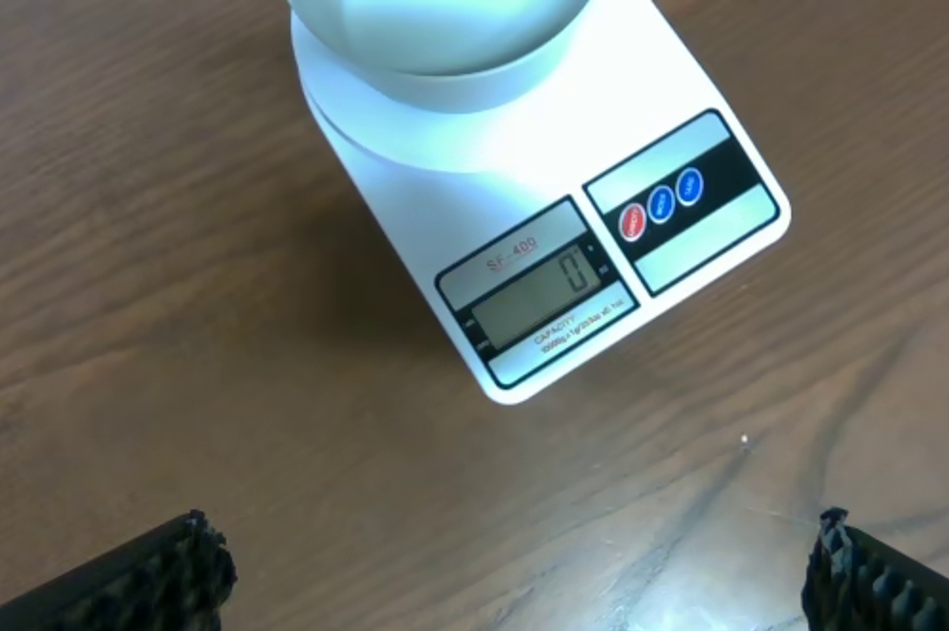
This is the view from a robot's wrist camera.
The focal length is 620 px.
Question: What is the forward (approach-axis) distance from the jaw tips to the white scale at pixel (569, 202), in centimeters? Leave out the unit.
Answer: 18.6

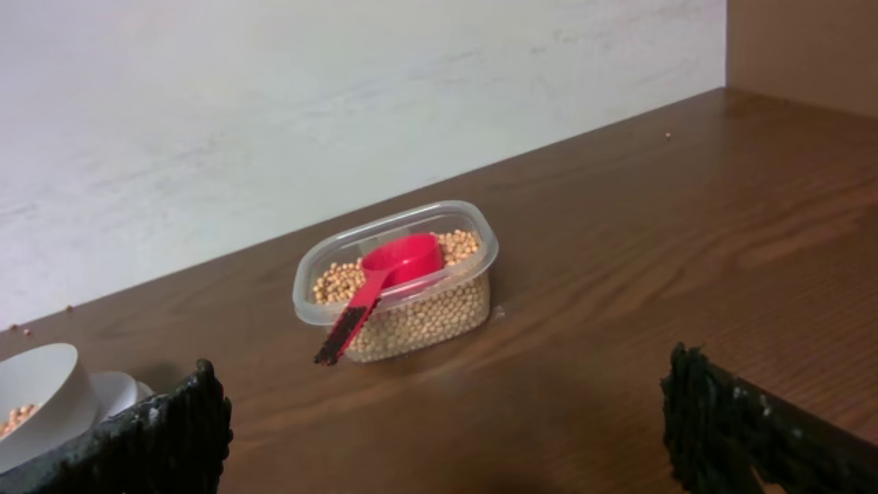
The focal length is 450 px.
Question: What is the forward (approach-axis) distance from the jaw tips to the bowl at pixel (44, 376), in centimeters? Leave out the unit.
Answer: 19.5

